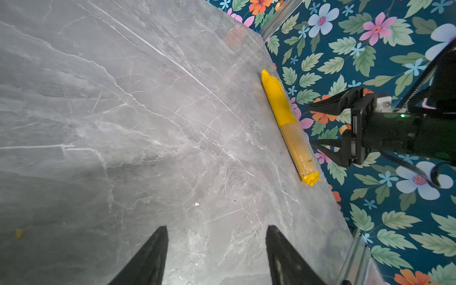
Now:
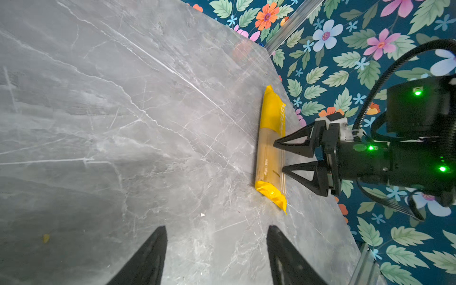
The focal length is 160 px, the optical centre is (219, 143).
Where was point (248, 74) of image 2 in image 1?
[243, 60]
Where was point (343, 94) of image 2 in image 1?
[338, 81]
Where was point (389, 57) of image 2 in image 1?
[385, 42]
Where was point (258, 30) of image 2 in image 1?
[253, 15]
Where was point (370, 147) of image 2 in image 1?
moved
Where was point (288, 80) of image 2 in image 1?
[283, 68]
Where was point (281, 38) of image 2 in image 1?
[276, 24]
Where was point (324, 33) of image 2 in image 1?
[319, 18]
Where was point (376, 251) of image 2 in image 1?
[367, 235]
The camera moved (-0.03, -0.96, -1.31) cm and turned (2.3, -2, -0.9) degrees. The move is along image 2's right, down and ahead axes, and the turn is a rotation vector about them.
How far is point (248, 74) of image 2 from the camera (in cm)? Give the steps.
Same point in image 1: (243, 60)
Lens distortion: small, but non-square pixels can throw off triangulation
Depth ≈ 46.3 cm
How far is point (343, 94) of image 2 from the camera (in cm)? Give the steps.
Same point in image 1: (338, 81)
Lens distortion: small
With the camera's turn undone = (338, 81) rotated by (-2.3, 2, 0.9) degrees = (346, 89)
Disparity in y = 89 − 94 = -5 px, too small to triangulate
Depth ≈ 50.8 cm
